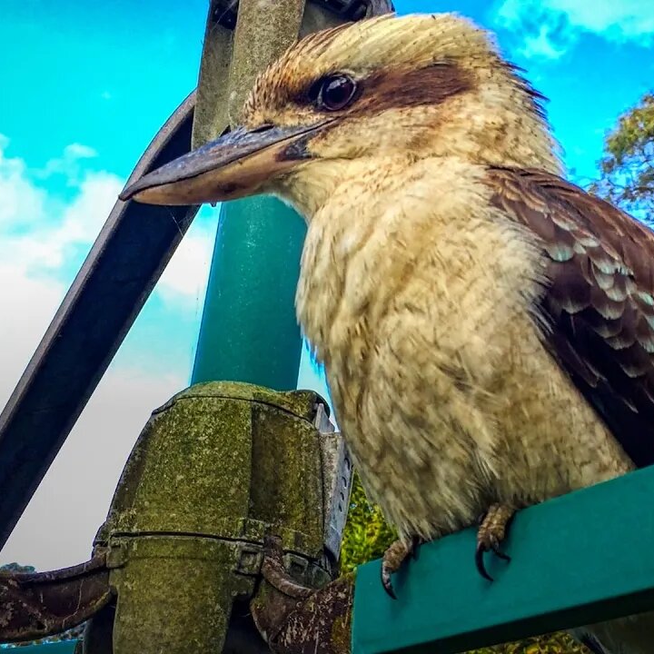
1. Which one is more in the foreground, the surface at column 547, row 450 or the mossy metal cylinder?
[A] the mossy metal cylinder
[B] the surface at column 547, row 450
B
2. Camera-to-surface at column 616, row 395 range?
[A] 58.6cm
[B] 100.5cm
A
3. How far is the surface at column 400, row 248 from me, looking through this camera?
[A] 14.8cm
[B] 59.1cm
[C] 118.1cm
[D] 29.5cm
B
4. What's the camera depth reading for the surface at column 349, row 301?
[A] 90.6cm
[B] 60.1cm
B
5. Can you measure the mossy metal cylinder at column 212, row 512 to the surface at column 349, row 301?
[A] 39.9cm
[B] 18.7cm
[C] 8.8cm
B
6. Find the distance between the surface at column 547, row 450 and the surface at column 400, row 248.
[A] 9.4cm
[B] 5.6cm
A
